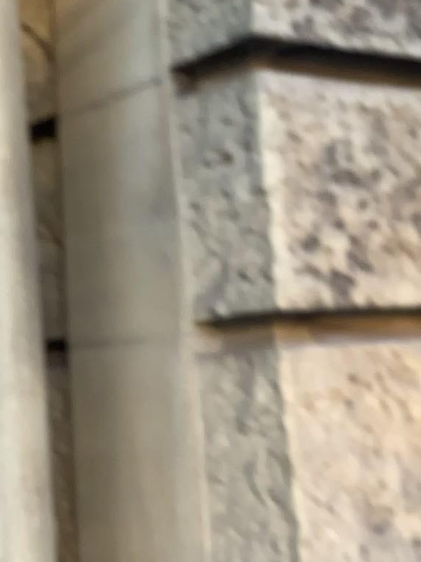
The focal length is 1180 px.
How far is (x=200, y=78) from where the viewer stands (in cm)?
225

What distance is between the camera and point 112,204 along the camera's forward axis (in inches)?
96.4

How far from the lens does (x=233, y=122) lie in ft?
7.26

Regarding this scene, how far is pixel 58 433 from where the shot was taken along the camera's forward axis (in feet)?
8.24

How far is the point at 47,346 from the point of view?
2666 millimetres

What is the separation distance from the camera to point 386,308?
2.34 metres

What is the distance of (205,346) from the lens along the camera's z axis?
2254 mm

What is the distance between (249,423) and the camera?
85.0 inches
